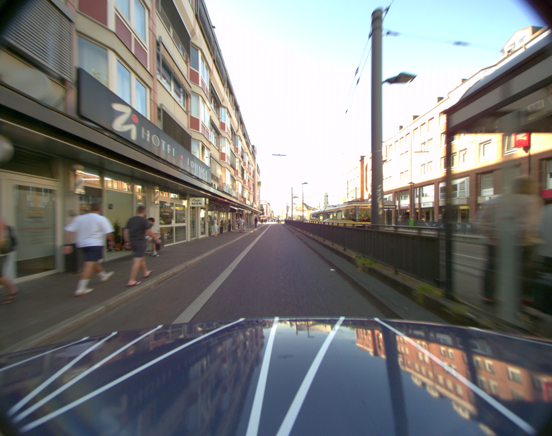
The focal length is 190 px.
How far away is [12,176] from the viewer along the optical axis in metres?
4.86

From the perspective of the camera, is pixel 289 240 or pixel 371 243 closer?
pixel 371 243

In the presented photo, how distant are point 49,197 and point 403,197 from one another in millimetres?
41602

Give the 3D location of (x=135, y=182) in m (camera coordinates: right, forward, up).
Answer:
(-5.52, 7.58, 1.46)

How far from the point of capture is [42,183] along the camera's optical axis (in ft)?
15.7

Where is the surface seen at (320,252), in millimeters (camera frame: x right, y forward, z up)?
(1865, 8359, -1384)

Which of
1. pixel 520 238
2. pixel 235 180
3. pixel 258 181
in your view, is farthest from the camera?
pixel 258 181

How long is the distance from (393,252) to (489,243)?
160cm

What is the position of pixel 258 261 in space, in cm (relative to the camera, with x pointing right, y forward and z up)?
(-72, 760, -161)

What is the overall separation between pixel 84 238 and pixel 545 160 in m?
29.3

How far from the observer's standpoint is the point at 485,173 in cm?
2087

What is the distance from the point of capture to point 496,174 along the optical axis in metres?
19.8

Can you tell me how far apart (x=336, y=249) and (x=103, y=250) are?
23.1 ft

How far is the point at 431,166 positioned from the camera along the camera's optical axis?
92.7 feet

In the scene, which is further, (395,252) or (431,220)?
(431,220)

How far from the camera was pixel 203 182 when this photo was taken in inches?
462

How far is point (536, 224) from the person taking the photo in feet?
6.43

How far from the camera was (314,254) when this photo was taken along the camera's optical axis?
8466 millimetres

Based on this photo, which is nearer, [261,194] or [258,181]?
[258,181]

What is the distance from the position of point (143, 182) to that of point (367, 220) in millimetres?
19573

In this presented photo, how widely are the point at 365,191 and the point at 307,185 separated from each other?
38.6 meters

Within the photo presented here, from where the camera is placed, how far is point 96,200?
5.93 meters

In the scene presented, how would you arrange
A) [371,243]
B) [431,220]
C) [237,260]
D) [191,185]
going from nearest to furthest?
[371,243]
[237,260]
[191,185]
[431,220]
